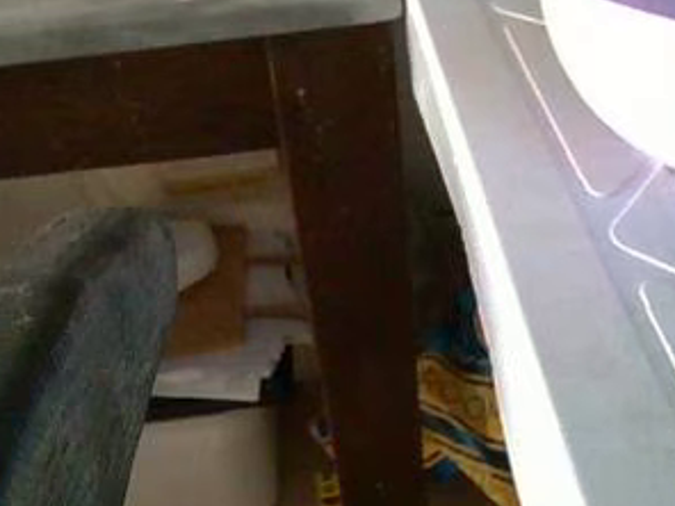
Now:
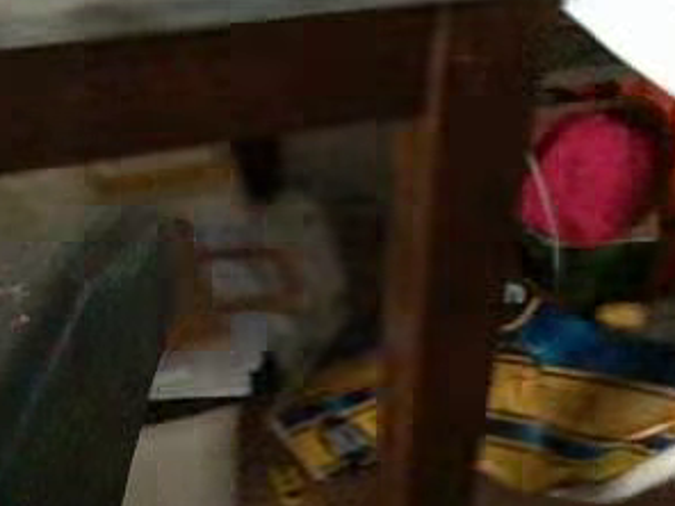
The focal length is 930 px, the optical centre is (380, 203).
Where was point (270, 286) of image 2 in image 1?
[298, 294]
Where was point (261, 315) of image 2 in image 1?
[280, 323]
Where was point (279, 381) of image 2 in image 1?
[305, 389]
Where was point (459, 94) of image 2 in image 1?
[288, 129]
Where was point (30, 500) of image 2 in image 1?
on the gripper
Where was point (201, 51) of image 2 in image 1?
[1, 88]
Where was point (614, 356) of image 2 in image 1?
hidden
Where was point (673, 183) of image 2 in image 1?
out of view
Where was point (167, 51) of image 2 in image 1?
out of view
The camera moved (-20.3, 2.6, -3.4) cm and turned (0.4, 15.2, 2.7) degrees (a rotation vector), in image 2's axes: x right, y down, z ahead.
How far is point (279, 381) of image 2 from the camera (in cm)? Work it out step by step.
Match in image 1: (305, 389)
Lens distortion: small
Corrected for the turn = (305, 389) rotated by (-0.4, -15.2, -2.7) degrees = (55, 416)
Parallax in x = 55 - 279 = -224 px
Pixels from centre = 55 - 380 = -325 px
Depth = (focal length * move right - pixels from centre * move ahead) / parallax = (930 * (-20.3) - (-325) * (-3.4)) / (-224) = (-18879 - 1105) / (-224) = -19984 / (-224) = 89.2 cm
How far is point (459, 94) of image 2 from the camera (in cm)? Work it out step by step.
Match in image 1: (288, 129)
Lens distortion: small
Corrected for the turn = (288, 129) rotated by (-0.4, -15.2, -2.7) degrees = (22, 142)
Parallax in x = 22 - 459 = -437 px
Pixels from centre = 22 - 380 = -358 px
Depth = (focal length * move right - pixels from centre * move ahead) / parallax = (930 * (-20.3) - (-358) * (-3.4)) / (-437) = (-18879 - 1217.2) / (-437) = -20096.2 / (-437) = 46.0 cm
